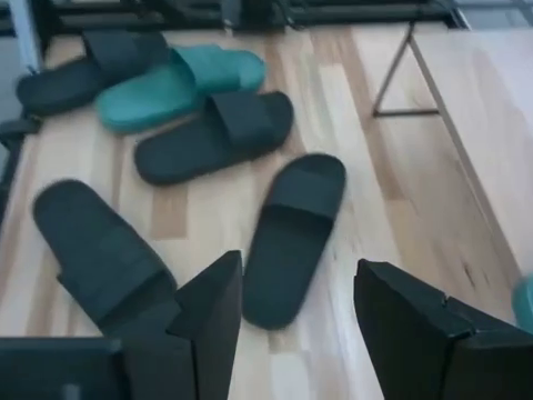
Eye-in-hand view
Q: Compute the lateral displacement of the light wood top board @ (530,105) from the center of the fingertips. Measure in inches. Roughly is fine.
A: 11 in to the right
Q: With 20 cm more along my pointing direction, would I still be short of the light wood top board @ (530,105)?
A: Yes
